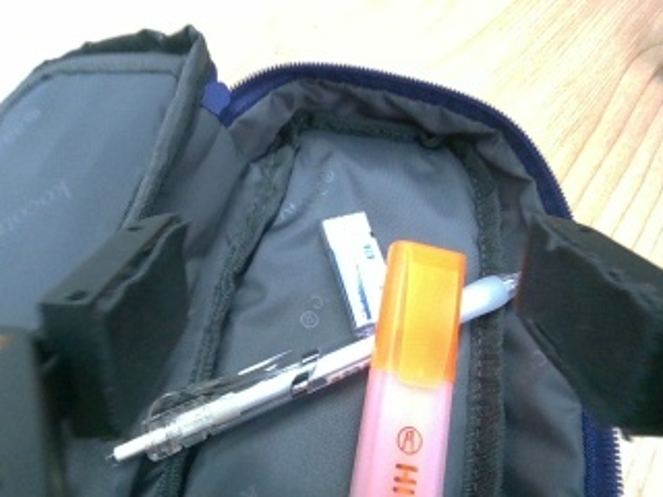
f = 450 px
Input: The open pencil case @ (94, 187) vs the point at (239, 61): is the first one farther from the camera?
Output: No
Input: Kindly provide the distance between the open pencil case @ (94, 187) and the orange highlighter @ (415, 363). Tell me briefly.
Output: I get 11.5 centimetres.
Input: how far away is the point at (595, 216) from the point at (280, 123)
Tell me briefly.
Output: Best guess: 14.6 centimetres.
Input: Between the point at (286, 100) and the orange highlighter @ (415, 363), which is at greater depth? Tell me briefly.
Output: The point at (286, 100) is farther.
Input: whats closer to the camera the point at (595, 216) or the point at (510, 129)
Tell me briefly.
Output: The point at (510, 129) is nearer.
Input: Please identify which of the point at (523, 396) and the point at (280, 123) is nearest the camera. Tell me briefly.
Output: the point at (523, 396)
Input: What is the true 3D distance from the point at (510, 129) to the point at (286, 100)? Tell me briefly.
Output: Around 8.7 centimetres, point to point.
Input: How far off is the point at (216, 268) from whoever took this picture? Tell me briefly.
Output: It's roughly 16.5 centimetres from the lens.
